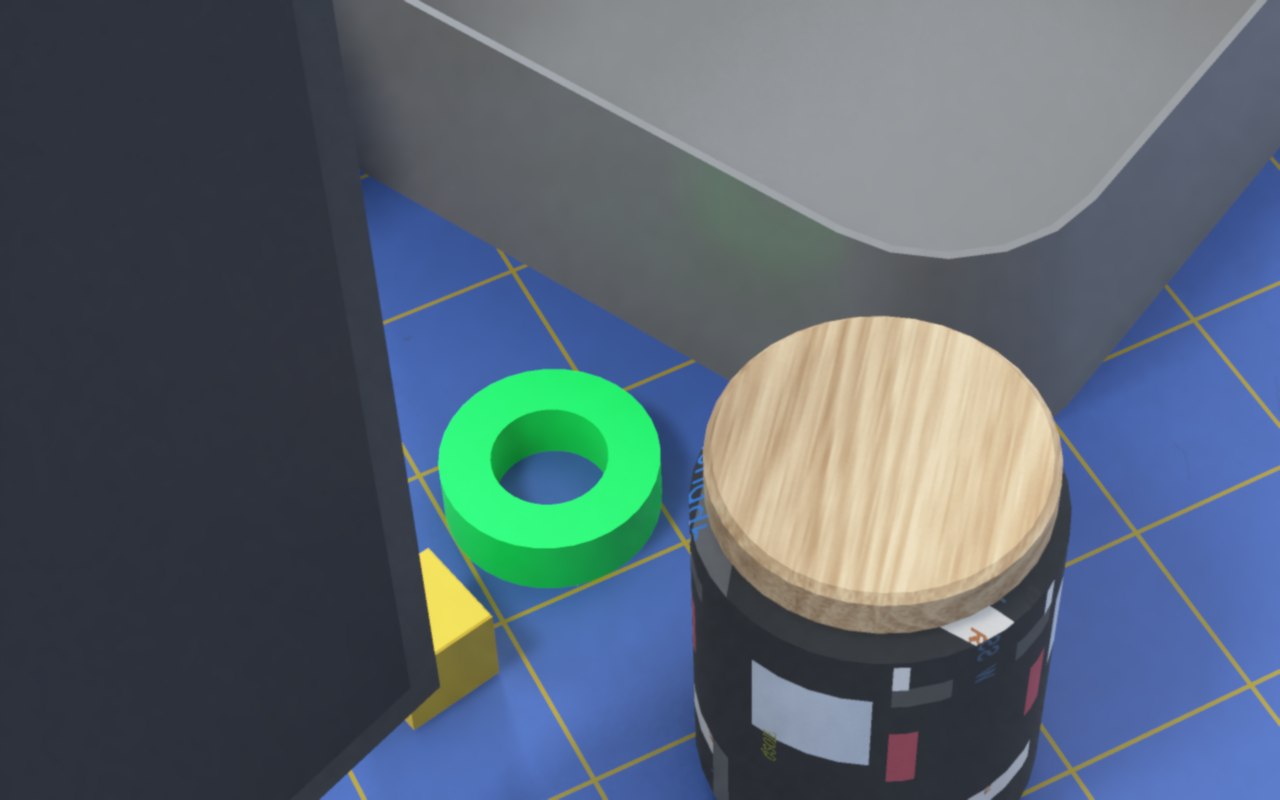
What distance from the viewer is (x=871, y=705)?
0.659m

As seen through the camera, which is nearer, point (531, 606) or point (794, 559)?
point (794, 559)

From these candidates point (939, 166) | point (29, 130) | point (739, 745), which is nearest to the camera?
point (29, 130)

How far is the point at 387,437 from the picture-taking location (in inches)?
23.68

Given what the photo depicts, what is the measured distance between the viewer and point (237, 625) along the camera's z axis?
0.594 meters

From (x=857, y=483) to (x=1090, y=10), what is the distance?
30.6cm

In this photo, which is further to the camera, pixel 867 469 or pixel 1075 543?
pixel 1075 543

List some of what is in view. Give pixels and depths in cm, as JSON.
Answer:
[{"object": "jar", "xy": [875, 568], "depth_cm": 63.6}]

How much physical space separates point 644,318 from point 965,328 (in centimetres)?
11.0

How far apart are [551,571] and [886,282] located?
0.390ft

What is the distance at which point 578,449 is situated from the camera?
0.810 meters

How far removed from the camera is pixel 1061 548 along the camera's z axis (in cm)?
66.1

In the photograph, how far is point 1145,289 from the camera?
0.827 metres

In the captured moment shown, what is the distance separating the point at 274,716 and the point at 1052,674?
9.11 inches

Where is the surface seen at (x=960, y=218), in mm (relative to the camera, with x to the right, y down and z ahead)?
(94, -53, 856)

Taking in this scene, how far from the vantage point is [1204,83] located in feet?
2.553

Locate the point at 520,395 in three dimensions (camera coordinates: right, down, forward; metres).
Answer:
(-0.033, -0.001, 0.801)

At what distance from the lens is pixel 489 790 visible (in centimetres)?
74.8
